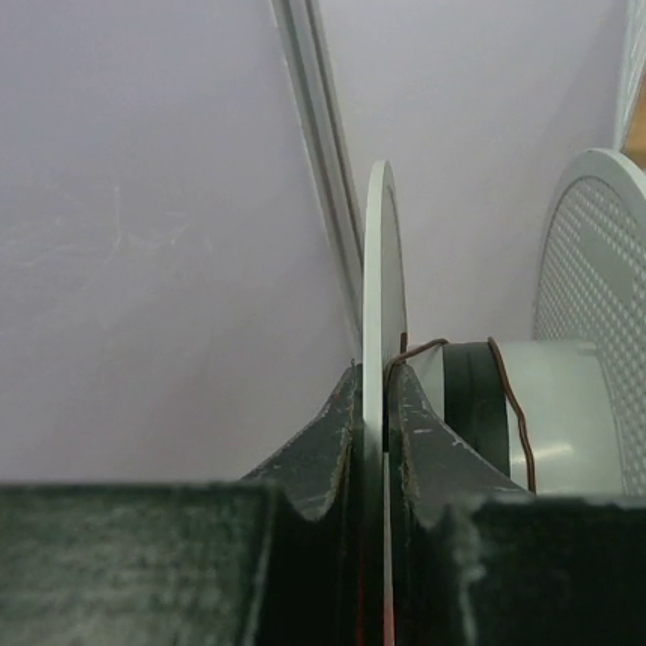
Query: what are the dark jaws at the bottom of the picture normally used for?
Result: gripping and holding things
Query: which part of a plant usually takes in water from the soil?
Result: the roots
Query: Determine the left-right offset of the point at (560, 411) from the fingertips. I need it in mm. No need to be exact. Answer in JSON. Count left as positive.
Result: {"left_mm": -51}
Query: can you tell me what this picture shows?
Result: a close-up of dark gripper jaws around the edge of a thin pale disc, with a pale cylinder that has a black band and a textured round plate to the right, in front of a plain light surface.
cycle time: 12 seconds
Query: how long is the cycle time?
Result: 12 seconds
